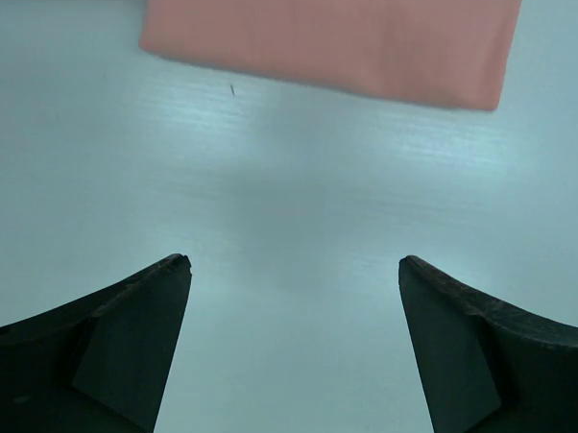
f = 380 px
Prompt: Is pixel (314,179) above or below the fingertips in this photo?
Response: Above

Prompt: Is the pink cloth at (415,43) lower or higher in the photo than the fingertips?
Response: Higher

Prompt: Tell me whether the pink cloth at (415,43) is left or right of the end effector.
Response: Right

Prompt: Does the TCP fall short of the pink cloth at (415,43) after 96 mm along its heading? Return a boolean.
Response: True

